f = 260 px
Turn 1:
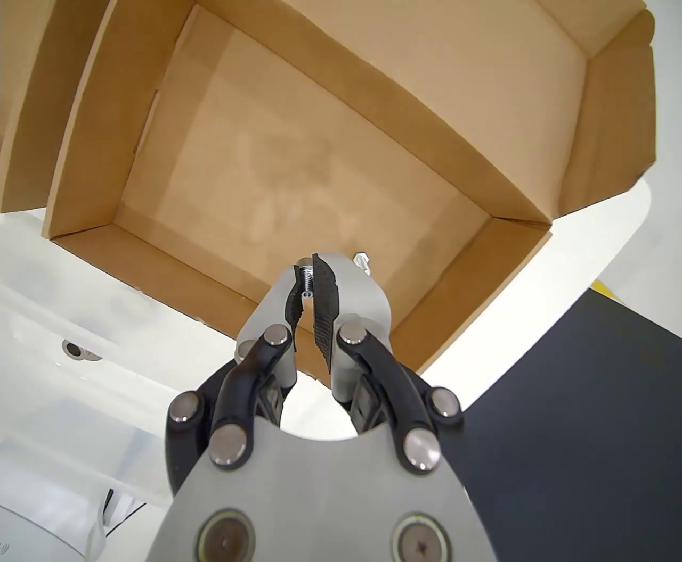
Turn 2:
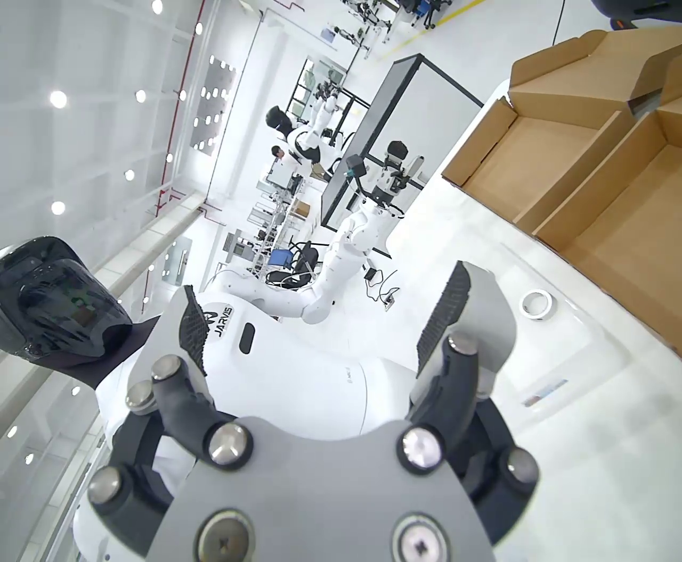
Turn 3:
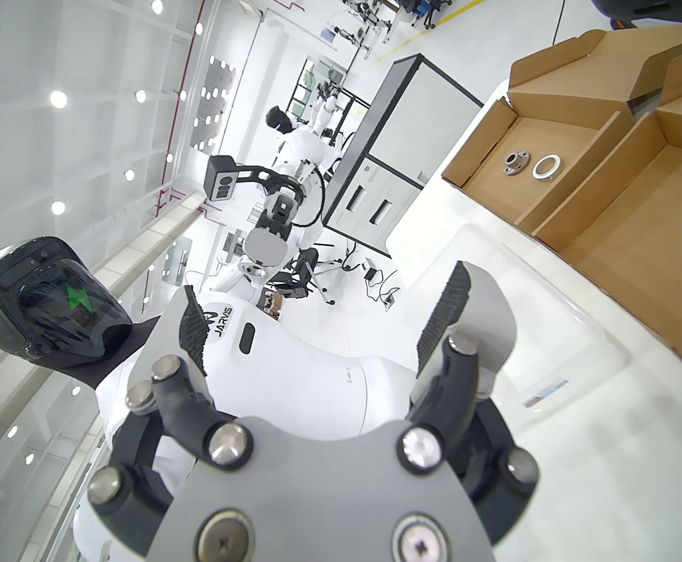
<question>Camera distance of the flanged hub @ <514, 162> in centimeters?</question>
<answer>52.0cm</answer>
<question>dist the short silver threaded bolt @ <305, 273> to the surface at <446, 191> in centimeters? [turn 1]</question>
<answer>17.3cm</answer>
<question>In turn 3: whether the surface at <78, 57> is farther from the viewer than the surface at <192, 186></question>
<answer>No</answer>
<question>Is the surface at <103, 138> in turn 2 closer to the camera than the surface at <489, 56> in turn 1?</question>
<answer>No</answer>
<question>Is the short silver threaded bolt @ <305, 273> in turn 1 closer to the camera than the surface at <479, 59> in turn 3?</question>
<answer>Yes</answer>
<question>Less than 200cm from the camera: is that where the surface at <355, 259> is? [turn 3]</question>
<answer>No</answer>
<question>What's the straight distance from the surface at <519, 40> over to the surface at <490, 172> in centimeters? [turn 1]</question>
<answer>12.5cm</answer>
